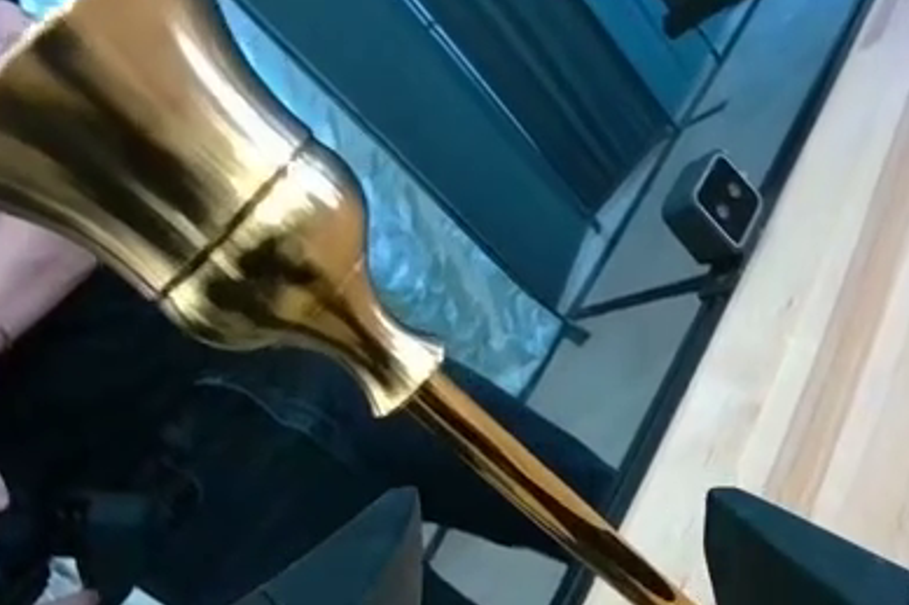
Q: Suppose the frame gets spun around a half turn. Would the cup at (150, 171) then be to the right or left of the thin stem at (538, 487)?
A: right
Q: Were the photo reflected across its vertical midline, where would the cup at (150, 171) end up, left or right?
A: right
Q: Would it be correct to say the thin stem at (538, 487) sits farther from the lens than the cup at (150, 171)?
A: yes
